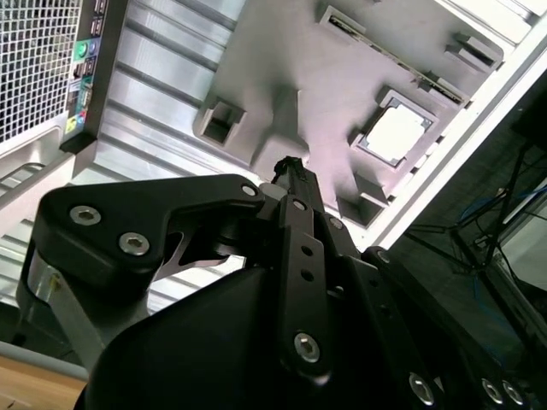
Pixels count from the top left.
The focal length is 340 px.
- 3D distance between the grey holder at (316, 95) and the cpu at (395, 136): 0.084 m
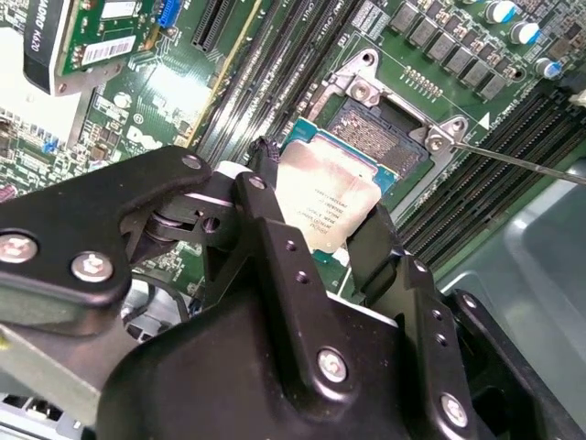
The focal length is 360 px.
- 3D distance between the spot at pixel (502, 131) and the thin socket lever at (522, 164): 0.045 m
